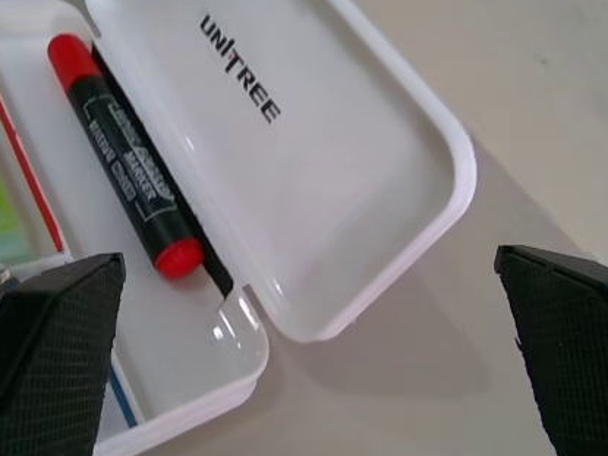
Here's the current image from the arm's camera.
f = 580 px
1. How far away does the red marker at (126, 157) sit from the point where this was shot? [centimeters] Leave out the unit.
20.4
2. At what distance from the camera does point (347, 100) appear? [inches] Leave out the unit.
6.2
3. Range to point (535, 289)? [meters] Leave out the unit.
0.093
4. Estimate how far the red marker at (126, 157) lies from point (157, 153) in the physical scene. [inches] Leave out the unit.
0.5
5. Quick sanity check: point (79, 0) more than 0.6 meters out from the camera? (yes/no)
No
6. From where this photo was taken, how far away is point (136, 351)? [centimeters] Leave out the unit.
17.5
